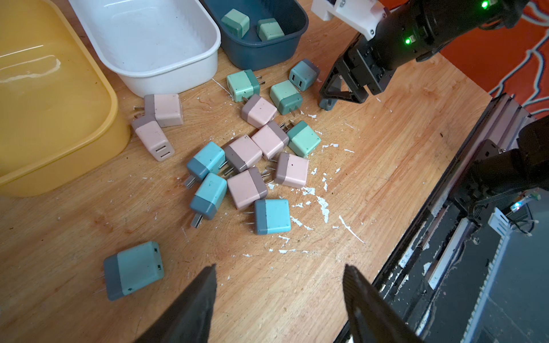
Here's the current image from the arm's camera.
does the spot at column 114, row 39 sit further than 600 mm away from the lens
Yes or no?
No
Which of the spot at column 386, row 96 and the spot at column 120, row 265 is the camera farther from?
I'd go with the spot at column 386, row 96.
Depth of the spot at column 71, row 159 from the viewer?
Estimated at 205 mm.
